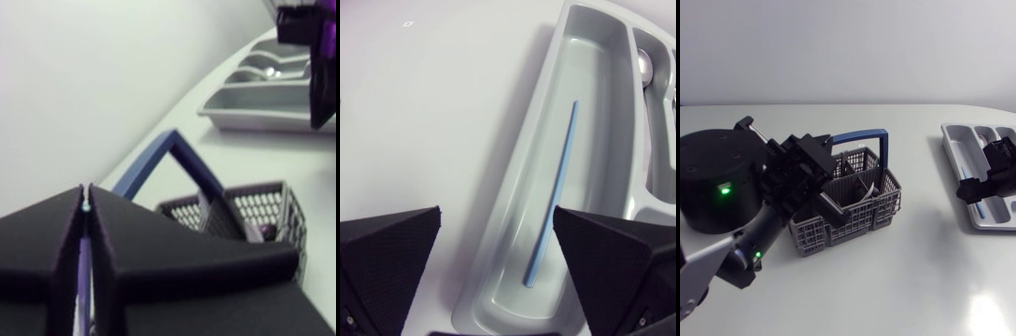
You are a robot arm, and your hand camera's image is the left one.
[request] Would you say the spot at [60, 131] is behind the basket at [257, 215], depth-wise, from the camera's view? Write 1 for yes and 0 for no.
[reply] 1
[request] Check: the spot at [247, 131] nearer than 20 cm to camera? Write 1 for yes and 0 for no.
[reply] 0
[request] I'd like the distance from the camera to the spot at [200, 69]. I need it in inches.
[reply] About 37.0 in
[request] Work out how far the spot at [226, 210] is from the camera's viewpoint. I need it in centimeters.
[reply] About 29.8 cm
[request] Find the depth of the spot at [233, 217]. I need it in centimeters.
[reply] About 30.2 cm
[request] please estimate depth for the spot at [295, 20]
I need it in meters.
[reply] About 0.291 m
